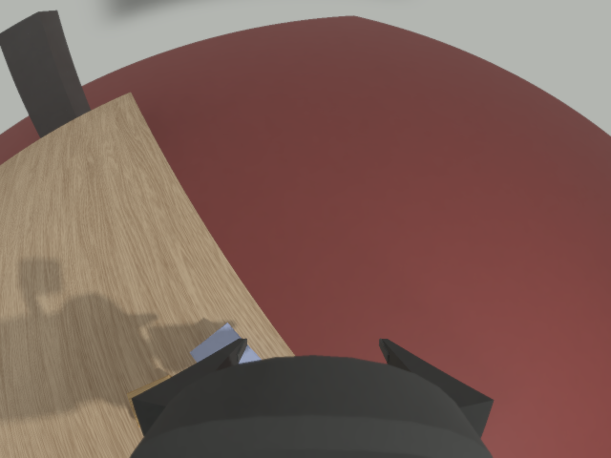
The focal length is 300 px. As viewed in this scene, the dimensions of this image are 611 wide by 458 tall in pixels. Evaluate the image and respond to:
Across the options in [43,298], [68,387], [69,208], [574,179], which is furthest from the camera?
[574,179]

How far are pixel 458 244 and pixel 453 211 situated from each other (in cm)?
20.3

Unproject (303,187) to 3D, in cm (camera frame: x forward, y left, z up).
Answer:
(140.3, 1.1, 19.6)

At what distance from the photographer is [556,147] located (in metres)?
1.780

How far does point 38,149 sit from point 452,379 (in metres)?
0.815

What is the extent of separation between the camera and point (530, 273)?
1062mm

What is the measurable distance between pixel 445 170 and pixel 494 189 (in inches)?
11.89

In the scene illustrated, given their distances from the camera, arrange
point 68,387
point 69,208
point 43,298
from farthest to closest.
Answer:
point 69,208 > point 43,298 > point 68,387

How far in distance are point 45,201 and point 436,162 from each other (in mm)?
1696

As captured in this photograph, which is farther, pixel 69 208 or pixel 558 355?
pixel 558 355

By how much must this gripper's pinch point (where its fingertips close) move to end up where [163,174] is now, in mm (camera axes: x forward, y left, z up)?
(246, 205, 135)

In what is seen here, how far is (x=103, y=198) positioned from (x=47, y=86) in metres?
1.307

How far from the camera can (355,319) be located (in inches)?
38.52

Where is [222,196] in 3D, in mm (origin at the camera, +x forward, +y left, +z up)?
(1373, 391, 156)

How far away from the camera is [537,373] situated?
0.780m

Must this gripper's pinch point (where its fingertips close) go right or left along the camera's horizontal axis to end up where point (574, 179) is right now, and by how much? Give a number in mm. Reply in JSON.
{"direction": "right", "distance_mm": 1933}

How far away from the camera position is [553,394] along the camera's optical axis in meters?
0.714

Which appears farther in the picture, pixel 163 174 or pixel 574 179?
pixel 574 179

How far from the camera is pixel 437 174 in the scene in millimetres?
1478

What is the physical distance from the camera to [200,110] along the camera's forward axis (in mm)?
1973

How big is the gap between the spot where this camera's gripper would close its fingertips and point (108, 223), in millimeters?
325

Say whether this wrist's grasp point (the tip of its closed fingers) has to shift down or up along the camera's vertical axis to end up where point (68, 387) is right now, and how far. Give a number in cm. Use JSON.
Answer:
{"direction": "down", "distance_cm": 9.6}

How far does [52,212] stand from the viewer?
1.134 feet

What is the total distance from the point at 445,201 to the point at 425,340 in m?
0.720

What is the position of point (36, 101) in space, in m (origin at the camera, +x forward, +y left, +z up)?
(0.950, 1.324, 0.628)

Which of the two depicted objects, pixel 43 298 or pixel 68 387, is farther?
pixel 43 298

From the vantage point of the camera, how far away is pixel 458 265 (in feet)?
3.629
